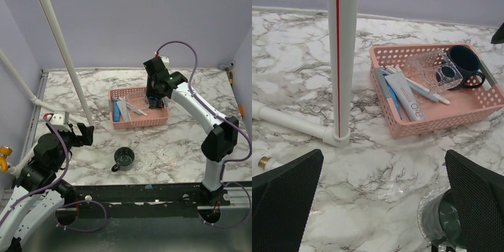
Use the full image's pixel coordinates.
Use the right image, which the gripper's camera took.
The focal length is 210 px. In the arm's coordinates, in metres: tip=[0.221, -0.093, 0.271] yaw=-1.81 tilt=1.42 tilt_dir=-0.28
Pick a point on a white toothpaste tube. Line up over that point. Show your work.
White toothpaste tube: pixel (409, 100)
Going straight down, the gripper lands at: (355, 212)
Gap right in the picture ≈ 0.100 m
Gap up in the picture ≈ 0.239 m
Picture right, in the arm's axes = (cos(yaw), sin(yaw)) = (cos(-1.81), sin(-1.81)) = (-0.237, -0.972)
Picture up, in the arm's axes = (-sin(yaw), cos(yaw)) = (0.972, -0.237)
Move = gap right × picture right + gap up × picture up = 0.100 × (-0.237, -0.972) + 0.239 × (0.972, -0.237) = (0.209, -0.154) m
Goal = tip + move = (0.221, -0.093) + (0.209, -0.154) = (0.430, -0.247) m
Distance to move = √(0.209² + (-0.154)²) = 0.260 m
Lined up before moving (within 0.02 m)? 0.260 ≥ 0.02, so no
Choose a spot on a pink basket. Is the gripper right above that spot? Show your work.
Pink basket: pixel (443, 123)
Going straight down, the gripper lands at: (355, 212)
Gap right in the picture ≈ 0.178 m
Gap up in the picture ≈ 0.186 m
Picture right, in the arm's axes = (cos(yaw), sin(yaw)) = (cos(-1.81), sin(-1.81)) = (-0.237, -0.972)
Picture up, in the arm's axes = (-sin(yaw), cos(yaw)) = (0.972, -0.237)
Move = gap right × picture right + gap up × picture up = 0.178 × (-0.237, -0.972) + 0.186 × (0.972, -0.237) = (0.139, -0.217) m
Goal = tip + move = (0.221, -0.093) + (0.139, -0.217) = (0.360, -0.310) m
Distance to move = √(0.139² + (-0.217)²) = 0.258 m
Lined up (within 0.02 m)? 0.258 ≥ 0.02, so no
